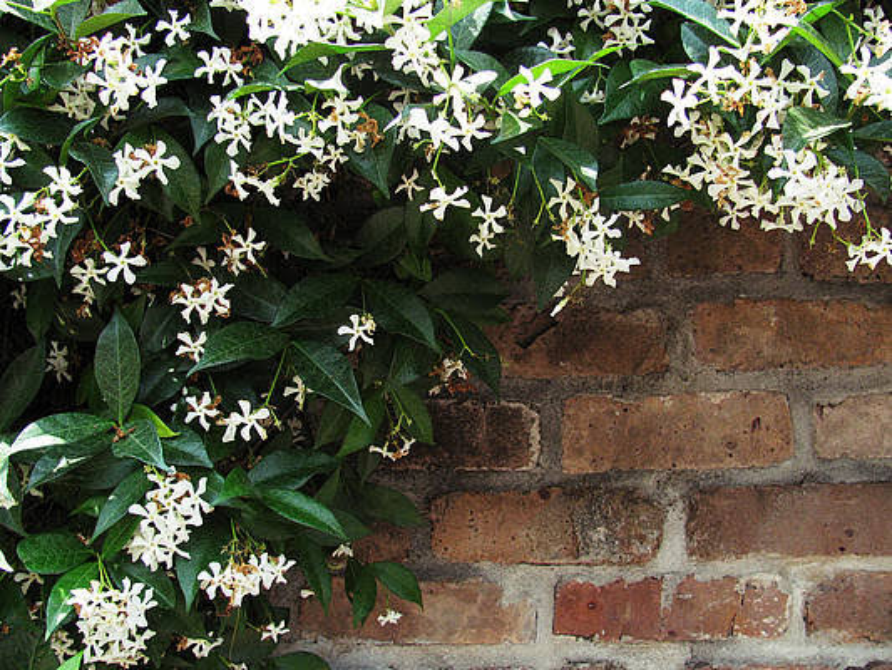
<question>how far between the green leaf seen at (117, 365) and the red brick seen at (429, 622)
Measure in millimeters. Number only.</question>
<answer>357</answer>
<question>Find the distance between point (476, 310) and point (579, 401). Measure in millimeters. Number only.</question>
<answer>138</answer>
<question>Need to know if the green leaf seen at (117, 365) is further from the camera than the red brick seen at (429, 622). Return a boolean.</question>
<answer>False</answer>
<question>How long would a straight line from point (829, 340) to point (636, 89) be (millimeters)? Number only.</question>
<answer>313</answer>
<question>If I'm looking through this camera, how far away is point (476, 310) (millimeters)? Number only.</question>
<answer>1154</answer>
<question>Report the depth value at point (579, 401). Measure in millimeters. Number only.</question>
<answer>1235</answer>
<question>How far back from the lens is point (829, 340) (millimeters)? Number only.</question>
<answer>1227</answer>
